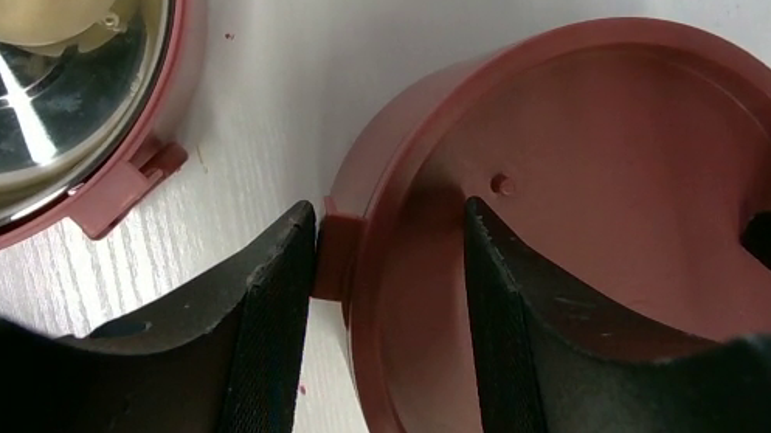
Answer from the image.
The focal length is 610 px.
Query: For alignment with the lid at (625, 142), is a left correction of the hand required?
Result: Nope.
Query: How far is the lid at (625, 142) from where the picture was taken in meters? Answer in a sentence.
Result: The range from the camera to the lid at (625, 142) is 0.159m.
